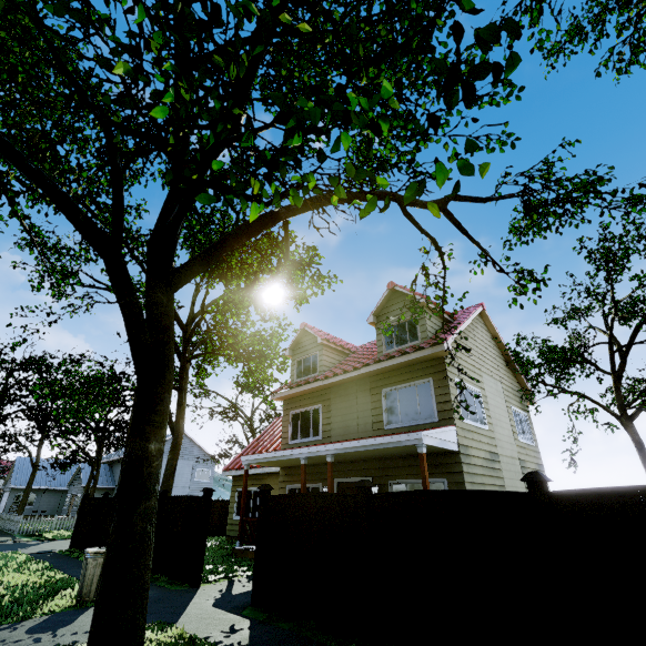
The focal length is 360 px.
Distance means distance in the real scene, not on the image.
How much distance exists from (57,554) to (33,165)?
55.8ft

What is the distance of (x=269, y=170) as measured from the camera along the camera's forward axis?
283 cm

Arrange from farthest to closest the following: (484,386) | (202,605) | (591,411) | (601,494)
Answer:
(591,411)
(484,386)
(202,605)
(601,494)

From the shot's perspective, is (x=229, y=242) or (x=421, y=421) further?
(x=421, y=421)

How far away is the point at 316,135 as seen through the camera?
12766mm

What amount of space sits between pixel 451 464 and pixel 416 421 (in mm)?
1660

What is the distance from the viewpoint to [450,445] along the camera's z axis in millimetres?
9963

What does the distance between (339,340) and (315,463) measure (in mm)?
5998

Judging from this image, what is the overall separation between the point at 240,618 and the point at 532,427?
14.4 metres

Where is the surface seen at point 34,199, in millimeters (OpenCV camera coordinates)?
(-6350, -2722, 7758)

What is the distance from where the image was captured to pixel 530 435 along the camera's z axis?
1554 cm

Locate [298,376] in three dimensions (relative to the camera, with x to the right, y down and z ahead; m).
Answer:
(-1.16, 2.50, 16.40)

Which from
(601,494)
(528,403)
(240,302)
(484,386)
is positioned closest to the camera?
(601,494)

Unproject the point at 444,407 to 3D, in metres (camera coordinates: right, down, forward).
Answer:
(3.73, 2.62, 10.94)

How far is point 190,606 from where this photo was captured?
719 cm

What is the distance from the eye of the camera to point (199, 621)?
6.31 meters

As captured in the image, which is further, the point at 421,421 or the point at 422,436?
the point at 421,421

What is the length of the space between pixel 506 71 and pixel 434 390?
1045cm

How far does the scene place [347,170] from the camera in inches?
105

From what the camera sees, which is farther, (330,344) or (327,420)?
(330,344)

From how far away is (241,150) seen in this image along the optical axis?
13.3m

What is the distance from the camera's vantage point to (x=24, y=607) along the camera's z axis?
7.08m

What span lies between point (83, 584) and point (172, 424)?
40.2 feet
